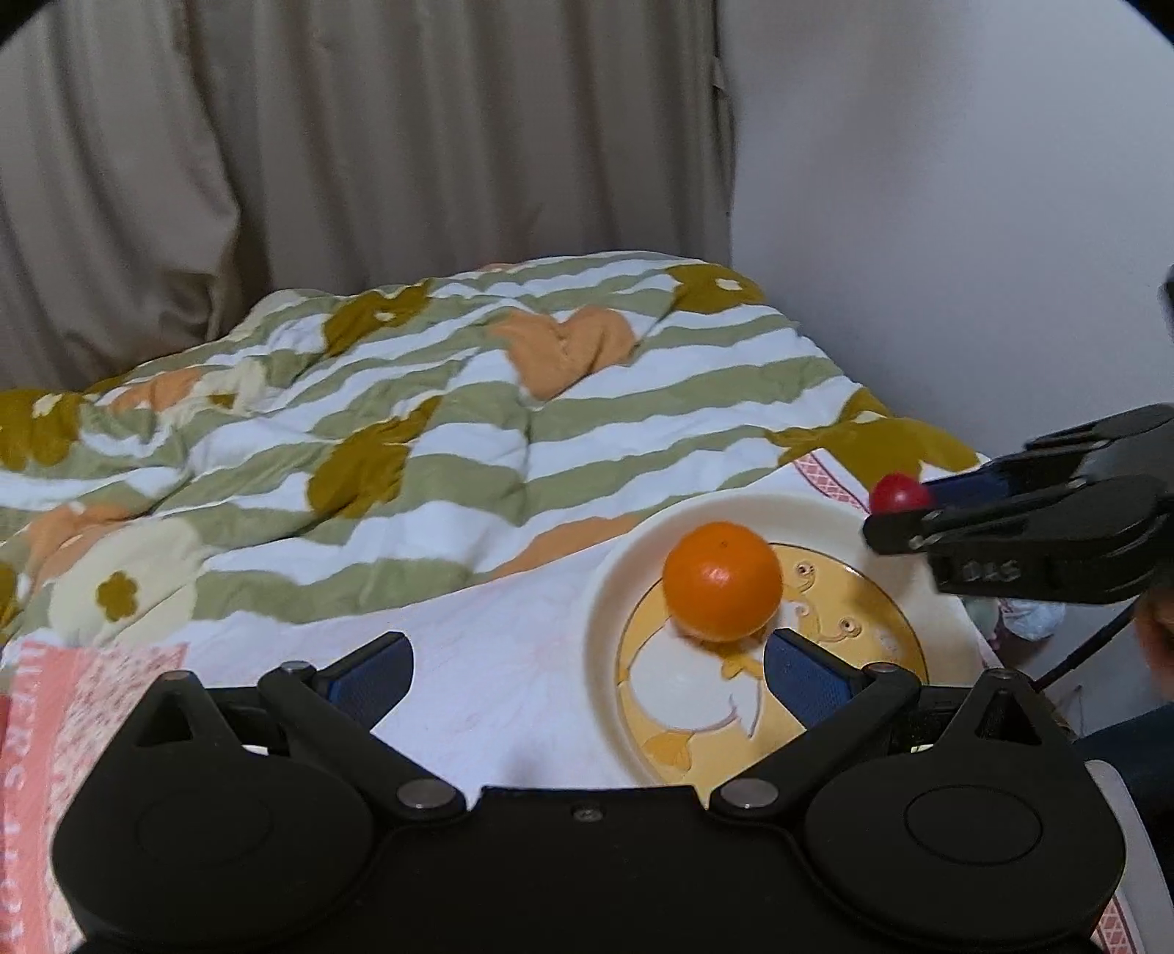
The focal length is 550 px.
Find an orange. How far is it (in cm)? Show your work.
Pixel: (723, 574)
Endpoints: (662, 581), (782, 581)
Span in the image = 782 − 662 = 120 px
Physical span ≈ 5.7 cm
Distance from the camera = focal length × physical span / span in the image = 550 × 5.7 / 120 = 26.1 cm
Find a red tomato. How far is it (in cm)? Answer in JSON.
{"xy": [894, 494], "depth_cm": 21.4}
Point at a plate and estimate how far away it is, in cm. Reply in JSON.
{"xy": [687, 713], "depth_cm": 23.7}
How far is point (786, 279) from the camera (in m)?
1.024
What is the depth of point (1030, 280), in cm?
49.3
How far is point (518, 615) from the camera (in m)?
0.291
